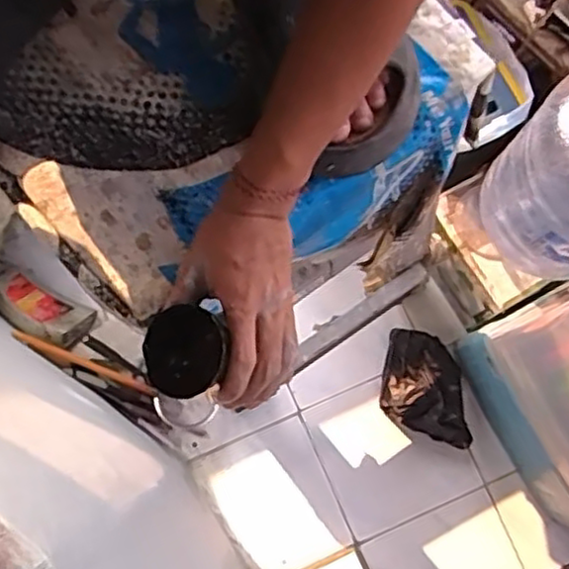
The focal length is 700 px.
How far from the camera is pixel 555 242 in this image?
41.05 inches

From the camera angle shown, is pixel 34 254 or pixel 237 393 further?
pixel 34 254

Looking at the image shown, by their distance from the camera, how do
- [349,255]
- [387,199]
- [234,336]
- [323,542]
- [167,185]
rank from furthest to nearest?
[323,542] → [349,255] → [387,199] → [167,185] → [234,336]

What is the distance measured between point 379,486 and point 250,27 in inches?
43.84

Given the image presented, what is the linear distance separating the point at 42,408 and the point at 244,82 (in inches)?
27.39

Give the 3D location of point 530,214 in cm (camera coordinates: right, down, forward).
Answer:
(37.9, -10.6, 105.5)

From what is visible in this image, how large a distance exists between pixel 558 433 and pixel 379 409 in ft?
1.317

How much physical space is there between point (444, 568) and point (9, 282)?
1066 mm

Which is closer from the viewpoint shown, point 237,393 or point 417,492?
point 237,393

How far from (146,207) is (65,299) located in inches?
39.14

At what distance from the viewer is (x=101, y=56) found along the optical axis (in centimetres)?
56.0

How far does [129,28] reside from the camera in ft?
1.849

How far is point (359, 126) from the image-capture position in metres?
0.516

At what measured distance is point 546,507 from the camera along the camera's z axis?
53.96 inches

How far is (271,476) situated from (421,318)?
1.516 feet

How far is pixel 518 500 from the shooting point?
1.420 m

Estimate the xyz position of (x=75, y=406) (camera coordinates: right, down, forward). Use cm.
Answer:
(-36.0, 21.3, 122.2)

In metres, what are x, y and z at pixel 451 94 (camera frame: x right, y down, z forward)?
(0.129, -0.145, 0.536)

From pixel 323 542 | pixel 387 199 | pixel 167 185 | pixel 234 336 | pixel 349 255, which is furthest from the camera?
pixel 323 542

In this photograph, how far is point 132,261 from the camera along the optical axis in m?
0.519

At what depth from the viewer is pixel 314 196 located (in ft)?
1.736

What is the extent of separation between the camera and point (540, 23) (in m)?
1.155
